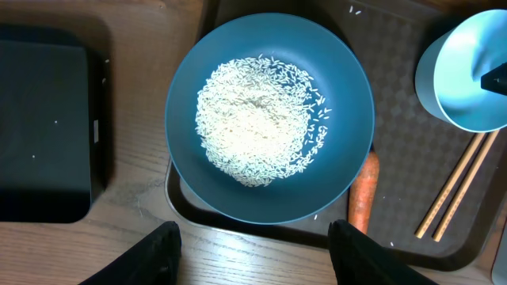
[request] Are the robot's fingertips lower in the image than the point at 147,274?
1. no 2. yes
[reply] 1
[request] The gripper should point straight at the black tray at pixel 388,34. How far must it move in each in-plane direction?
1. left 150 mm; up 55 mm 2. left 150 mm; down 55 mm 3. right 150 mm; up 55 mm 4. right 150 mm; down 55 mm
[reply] 3
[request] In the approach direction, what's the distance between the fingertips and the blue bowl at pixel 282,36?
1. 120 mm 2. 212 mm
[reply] 2
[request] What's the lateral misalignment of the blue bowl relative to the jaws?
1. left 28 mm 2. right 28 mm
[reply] 2
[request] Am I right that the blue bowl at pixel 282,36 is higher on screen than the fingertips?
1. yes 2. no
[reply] 1
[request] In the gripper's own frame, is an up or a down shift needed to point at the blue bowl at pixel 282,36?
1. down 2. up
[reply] 2
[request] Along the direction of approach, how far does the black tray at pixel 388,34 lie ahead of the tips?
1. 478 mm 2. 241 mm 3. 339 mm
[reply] 2
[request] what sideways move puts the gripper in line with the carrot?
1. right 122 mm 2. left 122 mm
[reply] 1
